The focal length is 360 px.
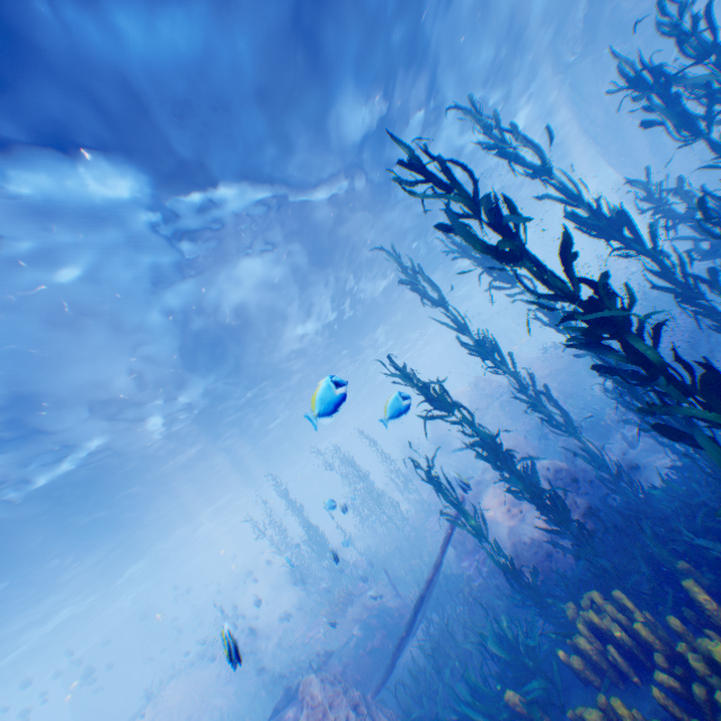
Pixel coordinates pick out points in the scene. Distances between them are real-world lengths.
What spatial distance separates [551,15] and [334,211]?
11287 mm

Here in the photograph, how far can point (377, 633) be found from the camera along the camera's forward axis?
11.2m

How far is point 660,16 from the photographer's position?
213 inches

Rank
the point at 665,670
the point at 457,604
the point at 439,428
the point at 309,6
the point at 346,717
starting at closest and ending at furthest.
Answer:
the point at 665,670, the point at 346,717, the point at 309,6, the point at 457,604, the point at 439,428

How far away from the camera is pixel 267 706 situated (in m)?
16.1

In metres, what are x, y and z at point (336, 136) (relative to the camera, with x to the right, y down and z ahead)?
(-0.75, -6.90, 11.12)

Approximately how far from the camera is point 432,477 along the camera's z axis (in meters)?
7.35

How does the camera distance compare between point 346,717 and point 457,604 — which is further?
point 457,604

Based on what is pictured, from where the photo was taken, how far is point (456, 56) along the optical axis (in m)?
12.1

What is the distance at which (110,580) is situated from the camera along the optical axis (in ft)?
105

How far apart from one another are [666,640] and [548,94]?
76.4ft

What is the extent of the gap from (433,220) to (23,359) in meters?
19.1

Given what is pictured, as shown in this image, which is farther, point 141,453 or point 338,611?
point 141,453

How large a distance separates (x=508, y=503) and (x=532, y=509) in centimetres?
80

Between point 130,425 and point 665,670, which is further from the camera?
point 130,425

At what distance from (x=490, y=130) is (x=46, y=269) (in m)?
10.00

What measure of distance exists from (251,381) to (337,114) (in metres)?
14.2

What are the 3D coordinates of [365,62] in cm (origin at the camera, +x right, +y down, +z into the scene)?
(14, -814, 984)

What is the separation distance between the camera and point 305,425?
38.5 meters

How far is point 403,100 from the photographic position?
11.9 metres

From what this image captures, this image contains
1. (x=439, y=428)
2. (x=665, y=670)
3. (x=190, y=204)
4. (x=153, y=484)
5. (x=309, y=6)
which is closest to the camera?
(x=665, y=670)

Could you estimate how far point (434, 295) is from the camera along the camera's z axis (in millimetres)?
34188

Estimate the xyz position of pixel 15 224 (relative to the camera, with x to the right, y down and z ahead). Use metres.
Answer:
(-6.87, -2.70, 7.17)
